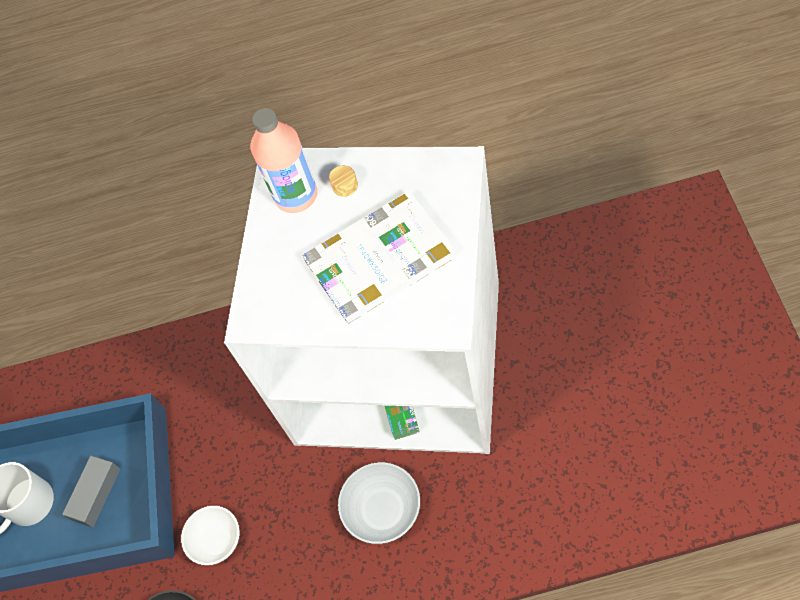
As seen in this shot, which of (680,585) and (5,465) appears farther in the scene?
(680,585)

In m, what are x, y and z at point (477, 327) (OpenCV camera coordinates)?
(0.105, 0.037, 1.402)

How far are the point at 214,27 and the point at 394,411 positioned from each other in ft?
7.009

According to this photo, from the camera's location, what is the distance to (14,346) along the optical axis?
2.953 m

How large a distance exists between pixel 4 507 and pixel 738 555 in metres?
1.634

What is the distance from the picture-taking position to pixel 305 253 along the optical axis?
54.54 inches

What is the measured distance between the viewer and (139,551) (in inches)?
63.27

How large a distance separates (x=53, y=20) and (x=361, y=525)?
8.424 ft

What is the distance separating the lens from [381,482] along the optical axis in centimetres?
166.4

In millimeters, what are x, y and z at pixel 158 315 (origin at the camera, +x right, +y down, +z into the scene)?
(-688, 44, 2935)

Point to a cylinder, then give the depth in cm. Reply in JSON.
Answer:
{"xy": [343, 181], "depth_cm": 142.2}

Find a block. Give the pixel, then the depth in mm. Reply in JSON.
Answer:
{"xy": [91, 491], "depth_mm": 1691}

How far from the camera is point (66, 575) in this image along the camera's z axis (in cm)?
165.5

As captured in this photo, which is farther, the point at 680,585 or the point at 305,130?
the point at 305,130

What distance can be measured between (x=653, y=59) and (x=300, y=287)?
2070 mm

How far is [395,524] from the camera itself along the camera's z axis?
1634 mm

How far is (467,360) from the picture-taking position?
4.401 feet

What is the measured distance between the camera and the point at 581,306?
176.8 cm

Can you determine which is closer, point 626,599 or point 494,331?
point 494,331
